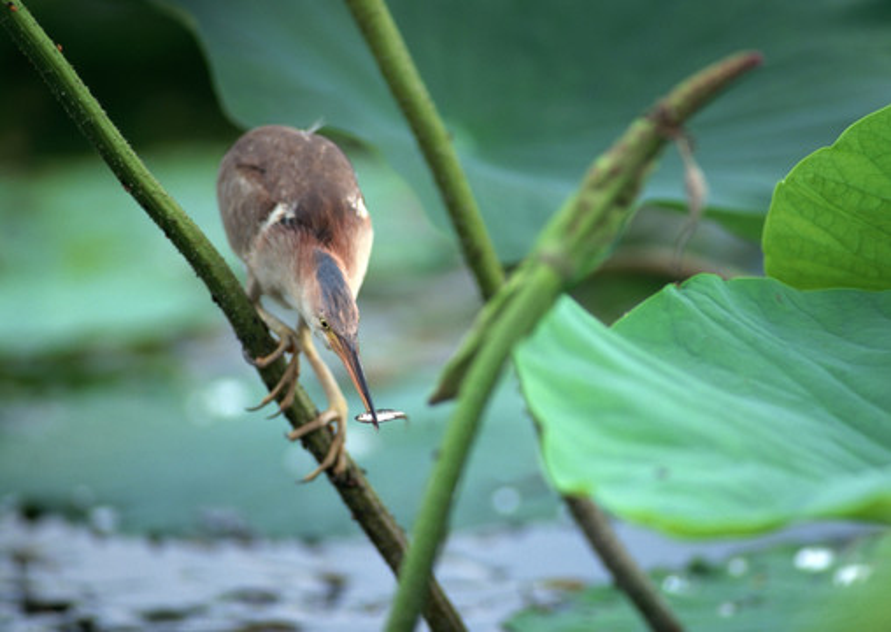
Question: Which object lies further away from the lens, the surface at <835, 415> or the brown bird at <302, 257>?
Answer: The brown bird at <302, 257>.

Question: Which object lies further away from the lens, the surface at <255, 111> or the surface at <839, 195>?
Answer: The surface at <255, 111>.

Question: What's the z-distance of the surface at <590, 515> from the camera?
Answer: 77.9 centimeters.

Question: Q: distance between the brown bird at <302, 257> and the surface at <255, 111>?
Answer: 23.3 centimeters.

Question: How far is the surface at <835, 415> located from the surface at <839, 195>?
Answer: 10.7 centimeters.

